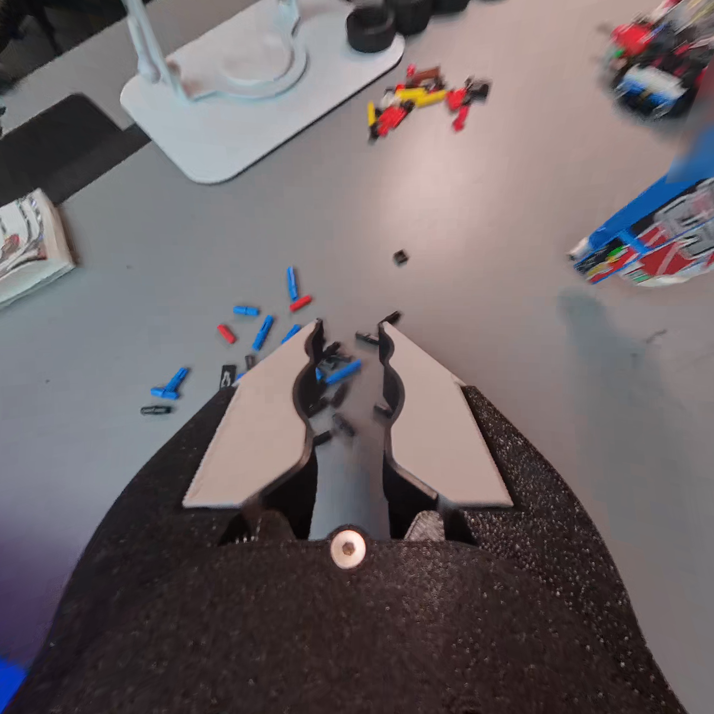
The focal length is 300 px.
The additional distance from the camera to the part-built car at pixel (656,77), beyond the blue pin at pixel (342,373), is 3.1 centimetres.
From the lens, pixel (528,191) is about 21.5 centimetres away.
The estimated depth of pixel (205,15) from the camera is 30.8 centimetres.
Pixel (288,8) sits 28.2 centimetres from the camera.
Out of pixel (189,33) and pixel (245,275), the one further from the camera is pixel (189,33).
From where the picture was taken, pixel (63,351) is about 20.2 centimetres away.
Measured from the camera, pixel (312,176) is 23.4 centimetres away.
